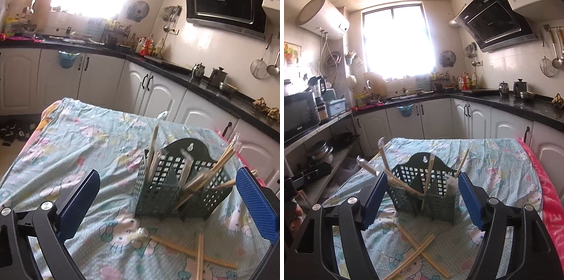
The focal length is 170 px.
- point (x=117, y=32) z distance from camera (meters): 1.69
- farther of the cloth-covered table at (x=78, y=159) and the dark green perforated utensil basket at (x=182, y=184): cloth-covered table
- point (x=135, y=67) range from camera (meters): 1.40
- farther one between point (x=175, y=190) and point (x=72, y=215): point (x=175, y=190)
- depth at point (x=102, y=81) (meters): 1.52
